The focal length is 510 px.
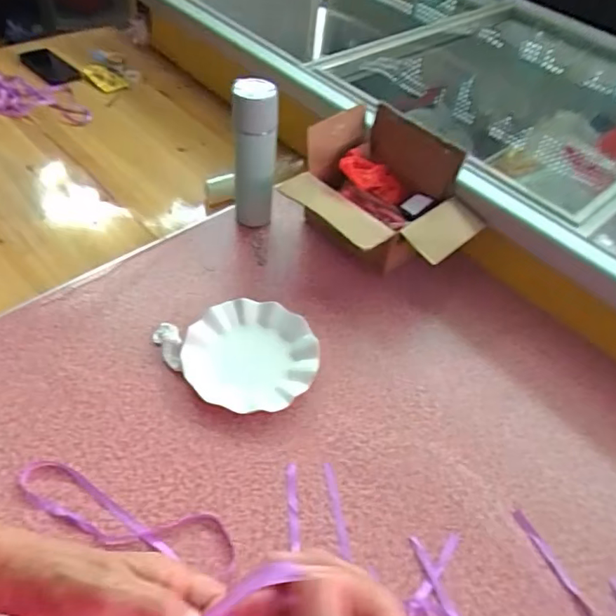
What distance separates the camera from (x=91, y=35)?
4.496ft

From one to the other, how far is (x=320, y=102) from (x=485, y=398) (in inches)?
27.50

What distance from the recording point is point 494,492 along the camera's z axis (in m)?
0.637

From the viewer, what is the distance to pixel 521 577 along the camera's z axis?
57.8 cm

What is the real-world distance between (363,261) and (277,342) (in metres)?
0.233

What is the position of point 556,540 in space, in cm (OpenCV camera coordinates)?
(29.4, 27.5, 60.8)

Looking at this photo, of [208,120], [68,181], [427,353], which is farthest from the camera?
[208,120]

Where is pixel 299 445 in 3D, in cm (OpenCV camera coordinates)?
(-1.0, 17.6, 65.6)

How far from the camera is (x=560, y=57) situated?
68.28 inches

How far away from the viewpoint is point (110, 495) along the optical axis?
0.595m

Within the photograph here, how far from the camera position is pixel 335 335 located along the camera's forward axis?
2.544 feet

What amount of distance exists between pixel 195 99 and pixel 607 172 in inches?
35.83

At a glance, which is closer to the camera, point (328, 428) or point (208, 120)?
point (328, 428)

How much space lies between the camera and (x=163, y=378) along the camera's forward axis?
70.0cm

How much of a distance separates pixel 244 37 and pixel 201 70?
0.709ft

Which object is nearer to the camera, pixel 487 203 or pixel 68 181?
pixel 487 203

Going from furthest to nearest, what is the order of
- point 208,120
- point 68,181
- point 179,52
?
1. point 179,52
2. point 208,120
3. point 68,181

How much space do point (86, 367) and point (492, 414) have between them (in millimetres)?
559

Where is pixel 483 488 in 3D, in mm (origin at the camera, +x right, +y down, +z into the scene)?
(217, 224, 638)

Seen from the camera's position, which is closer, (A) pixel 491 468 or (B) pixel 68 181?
(A) pixel 491 468

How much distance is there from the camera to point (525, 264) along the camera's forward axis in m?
0.800

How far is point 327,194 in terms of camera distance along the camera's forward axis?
80.8 cm

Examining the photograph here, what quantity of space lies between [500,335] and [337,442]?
316 mm
